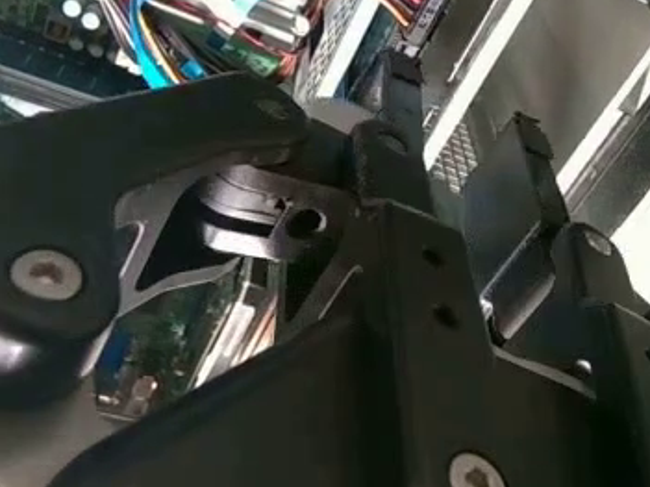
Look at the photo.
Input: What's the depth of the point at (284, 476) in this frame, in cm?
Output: 6.7 cm
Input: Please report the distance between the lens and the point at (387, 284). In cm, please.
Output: 8.3 cm
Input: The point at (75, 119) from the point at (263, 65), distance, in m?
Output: 0.238 m
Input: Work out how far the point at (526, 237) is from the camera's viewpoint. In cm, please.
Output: 12.3 cm
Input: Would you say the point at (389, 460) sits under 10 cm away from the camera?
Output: yes
